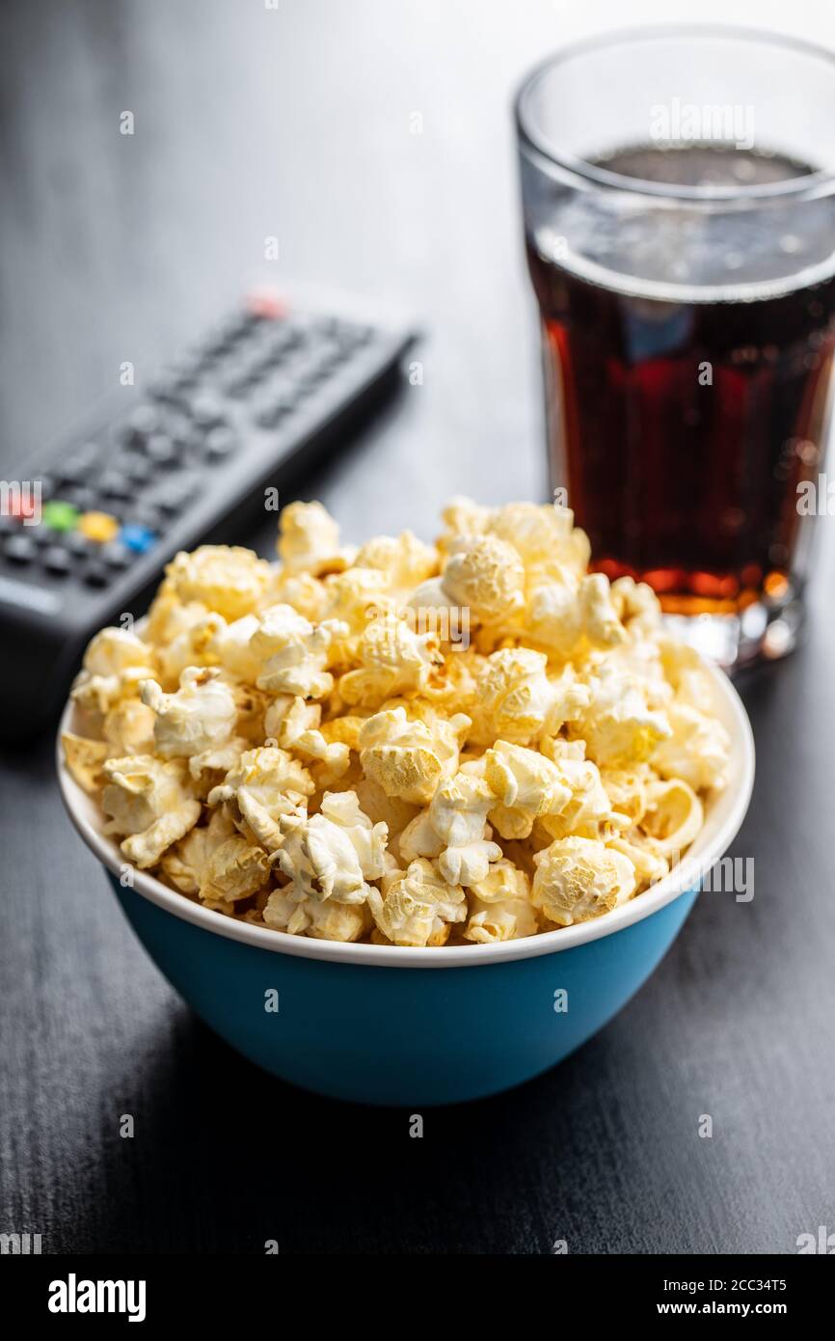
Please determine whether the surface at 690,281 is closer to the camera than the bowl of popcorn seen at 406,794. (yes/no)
no
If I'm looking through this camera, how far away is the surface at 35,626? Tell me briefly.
About 664 mm.
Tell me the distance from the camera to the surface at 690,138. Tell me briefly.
The surface at 690,138 sits about 697 mm away.
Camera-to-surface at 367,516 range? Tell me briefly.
738 mm from the camera.
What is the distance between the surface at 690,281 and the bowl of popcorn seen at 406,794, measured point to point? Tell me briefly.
It's about 199 mm.
